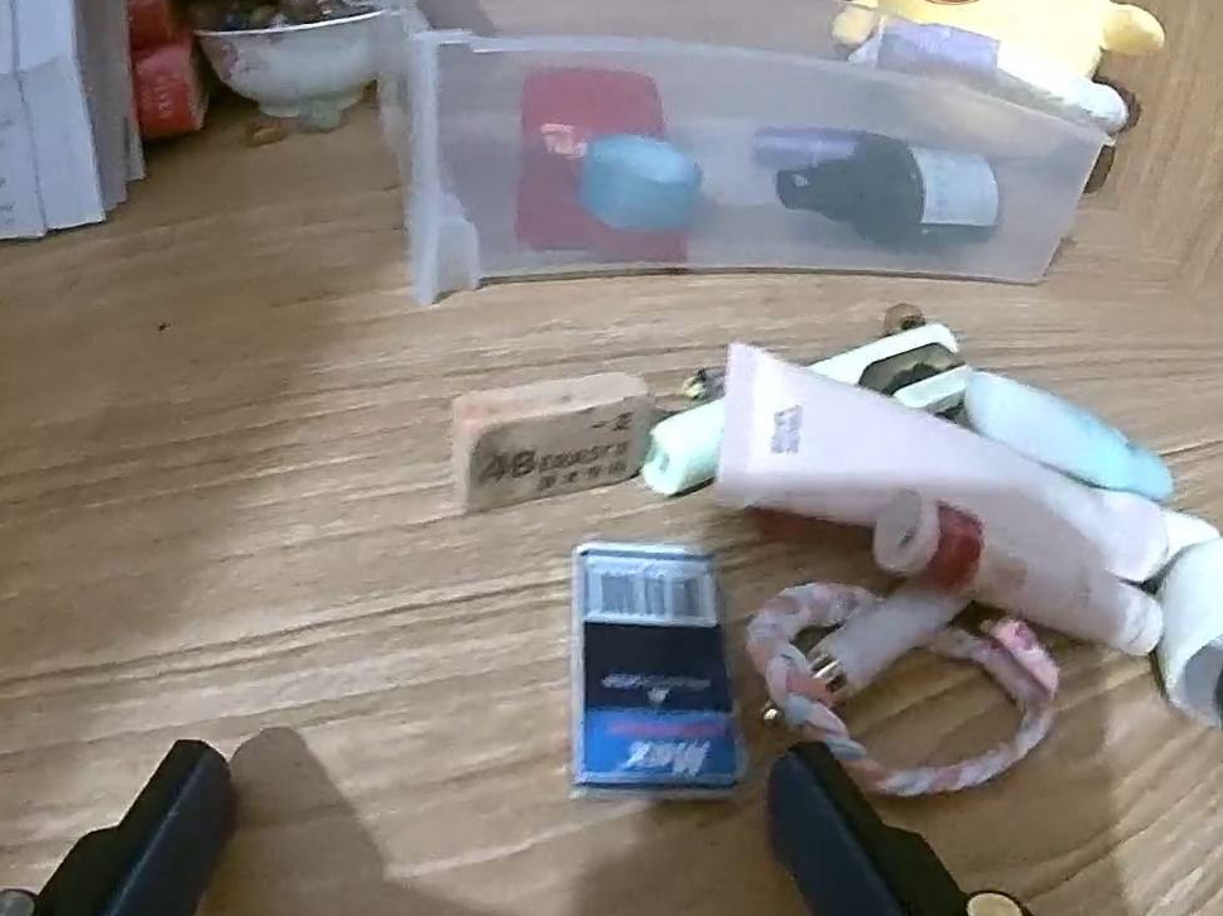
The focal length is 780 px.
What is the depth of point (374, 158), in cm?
28.2
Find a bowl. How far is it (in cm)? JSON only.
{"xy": [295, 53], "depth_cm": 27.1}
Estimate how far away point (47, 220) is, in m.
0.241
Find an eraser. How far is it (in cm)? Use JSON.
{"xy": [548, 457], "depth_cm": 15.4}
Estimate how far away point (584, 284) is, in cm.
22.1
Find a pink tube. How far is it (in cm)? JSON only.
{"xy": [882, 476], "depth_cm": 13.7}
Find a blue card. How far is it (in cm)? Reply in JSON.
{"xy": [655, 678], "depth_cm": 12.7}
